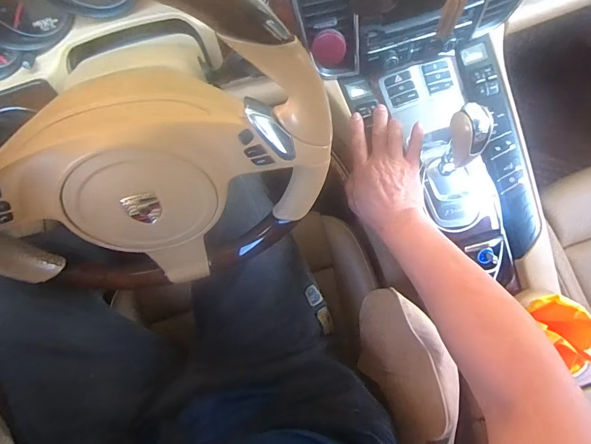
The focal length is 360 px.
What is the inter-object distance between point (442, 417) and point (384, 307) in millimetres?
148

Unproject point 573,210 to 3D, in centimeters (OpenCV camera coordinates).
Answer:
(52.3, -2.1, 67.5)

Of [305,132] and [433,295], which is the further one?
[433,295]

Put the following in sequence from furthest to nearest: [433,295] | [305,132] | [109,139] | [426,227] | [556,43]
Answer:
[556,43]
[426,227]
[433,295]
[305,132]
[109,139]

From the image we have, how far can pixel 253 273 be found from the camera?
1.731 feet

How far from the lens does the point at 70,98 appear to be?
0.33 m

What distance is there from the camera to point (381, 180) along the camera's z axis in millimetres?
479

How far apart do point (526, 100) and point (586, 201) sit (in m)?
0.56

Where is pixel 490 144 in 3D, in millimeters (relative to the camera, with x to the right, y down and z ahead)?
(289, -114, 533)

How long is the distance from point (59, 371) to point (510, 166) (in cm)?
70.9

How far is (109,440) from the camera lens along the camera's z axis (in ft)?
1.57

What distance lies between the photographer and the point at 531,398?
0.933 ft

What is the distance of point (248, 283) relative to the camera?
20.78 inches

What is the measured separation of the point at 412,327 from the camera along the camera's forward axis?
470 millimetres

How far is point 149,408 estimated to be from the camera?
490 mm

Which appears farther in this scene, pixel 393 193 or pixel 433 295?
pixel 393 193

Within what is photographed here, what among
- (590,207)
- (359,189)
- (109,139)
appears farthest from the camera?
(590,207)

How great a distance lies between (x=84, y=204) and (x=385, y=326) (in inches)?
15.72

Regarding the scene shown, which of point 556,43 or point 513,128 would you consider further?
point 556,43

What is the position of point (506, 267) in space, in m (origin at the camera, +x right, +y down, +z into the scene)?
(0.313, 0.068, 0.533)

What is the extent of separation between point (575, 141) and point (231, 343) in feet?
3.32

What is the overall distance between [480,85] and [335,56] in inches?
9.16

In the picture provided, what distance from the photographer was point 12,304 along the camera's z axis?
18.24 inches
